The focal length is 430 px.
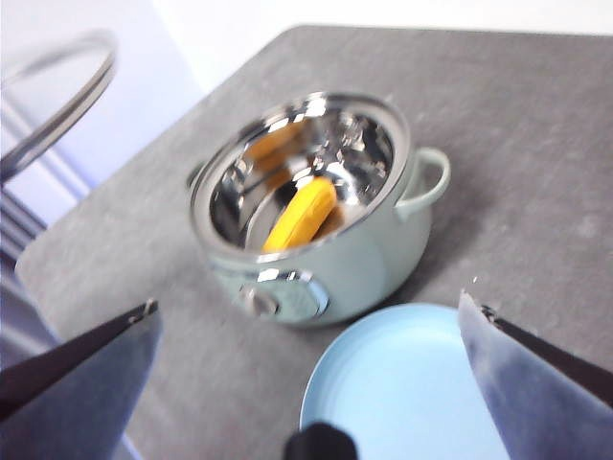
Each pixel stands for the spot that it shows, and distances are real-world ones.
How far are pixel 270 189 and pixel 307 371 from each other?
0.219 metres

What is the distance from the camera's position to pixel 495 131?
0.563 metres

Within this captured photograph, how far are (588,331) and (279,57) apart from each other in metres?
0.797

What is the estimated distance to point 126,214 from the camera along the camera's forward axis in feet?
2.421

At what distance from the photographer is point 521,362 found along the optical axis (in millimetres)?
101

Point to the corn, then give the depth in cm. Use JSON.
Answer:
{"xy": [300, 215], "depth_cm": 46.6}

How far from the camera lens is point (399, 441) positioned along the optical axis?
1.172 ft

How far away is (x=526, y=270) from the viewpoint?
1.393ft

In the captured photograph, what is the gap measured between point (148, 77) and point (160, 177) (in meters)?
0.820

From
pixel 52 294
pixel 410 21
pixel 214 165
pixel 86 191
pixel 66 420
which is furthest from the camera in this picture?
pixel 86 191

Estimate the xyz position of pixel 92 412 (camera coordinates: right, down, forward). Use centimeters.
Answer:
(-4.8, 4.0, 9.4)

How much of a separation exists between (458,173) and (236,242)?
0.934ft

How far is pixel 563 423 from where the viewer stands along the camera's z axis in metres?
0.088

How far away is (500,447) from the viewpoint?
1.078 ft

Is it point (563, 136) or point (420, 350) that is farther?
point (563, 136)

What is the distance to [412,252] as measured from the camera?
421 millimetres

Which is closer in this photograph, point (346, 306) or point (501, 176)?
point (346, 306)

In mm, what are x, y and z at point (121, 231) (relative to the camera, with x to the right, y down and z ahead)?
(-317, 5, 712)
